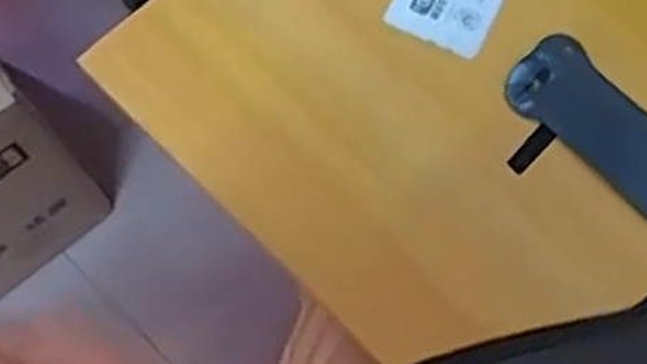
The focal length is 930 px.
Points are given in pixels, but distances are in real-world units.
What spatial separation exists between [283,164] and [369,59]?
6.9 cm

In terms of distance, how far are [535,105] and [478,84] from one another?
29mm

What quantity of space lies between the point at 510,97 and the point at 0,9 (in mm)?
756

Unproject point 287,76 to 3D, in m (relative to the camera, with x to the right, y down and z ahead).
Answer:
(-0.017, -0.050, 0.438)

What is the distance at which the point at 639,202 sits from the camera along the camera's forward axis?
16.72 inches

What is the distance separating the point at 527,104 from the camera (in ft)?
1.424

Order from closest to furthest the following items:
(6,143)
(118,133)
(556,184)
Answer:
(556,184), (6,143), (118,133)

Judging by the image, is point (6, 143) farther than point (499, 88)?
Yes

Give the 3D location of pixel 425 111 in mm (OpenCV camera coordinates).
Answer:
(48, -34, 439)

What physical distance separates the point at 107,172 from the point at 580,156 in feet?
2.059

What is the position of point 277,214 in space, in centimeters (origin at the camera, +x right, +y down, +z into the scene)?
(-2.0, 1.4, 41.7)

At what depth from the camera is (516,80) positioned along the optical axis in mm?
436

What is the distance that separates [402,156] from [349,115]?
0.031 metres

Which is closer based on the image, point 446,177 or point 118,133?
point 446,177

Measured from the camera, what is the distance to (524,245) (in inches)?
16.50

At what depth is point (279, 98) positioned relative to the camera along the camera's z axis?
17.13 inches

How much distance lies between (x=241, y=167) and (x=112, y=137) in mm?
567

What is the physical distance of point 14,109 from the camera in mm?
702

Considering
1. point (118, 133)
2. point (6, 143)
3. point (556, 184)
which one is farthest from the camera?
point (118, 133)

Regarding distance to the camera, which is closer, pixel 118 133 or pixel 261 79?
pixel 261 79

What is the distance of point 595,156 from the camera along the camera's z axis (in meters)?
0.428

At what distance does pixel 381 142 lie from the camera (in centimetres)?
43.3

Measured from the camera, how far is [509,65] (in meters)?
0.443
